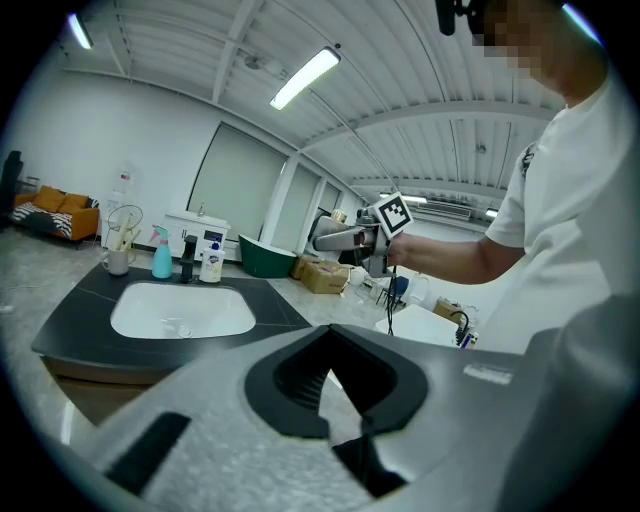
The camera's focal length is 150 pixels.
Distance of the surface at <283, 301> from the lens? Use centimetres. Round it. The surface at <283, 301> is at a depth of 66 cm.
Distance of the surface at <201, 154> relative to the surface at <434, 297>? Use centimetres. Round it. The actual distance between the surface at <434, 297> and the surface at <201, 154> is close to 616 cm.
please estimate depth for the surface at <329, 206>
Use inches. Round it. The surface at <329, 206> has a depth from the camera of 172 in.
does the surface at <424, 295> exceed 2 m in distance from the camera Yes
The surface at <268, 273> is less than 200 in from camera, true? Yes
